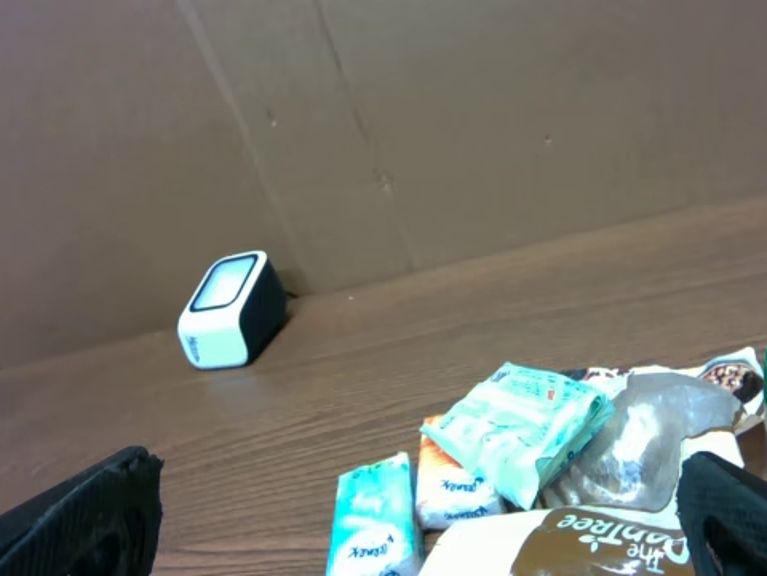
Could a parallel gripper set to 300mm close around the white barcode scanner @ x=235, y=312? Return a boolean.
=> True
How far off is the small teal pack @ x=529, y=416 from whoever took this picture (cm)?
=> About 29.2cm
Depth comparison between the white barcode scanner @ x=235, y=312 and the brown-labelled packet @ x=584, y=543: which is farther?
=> The white barcode scanner
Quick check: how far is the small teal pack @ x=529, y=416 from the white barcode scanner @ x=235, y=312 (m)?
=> About 0.375m
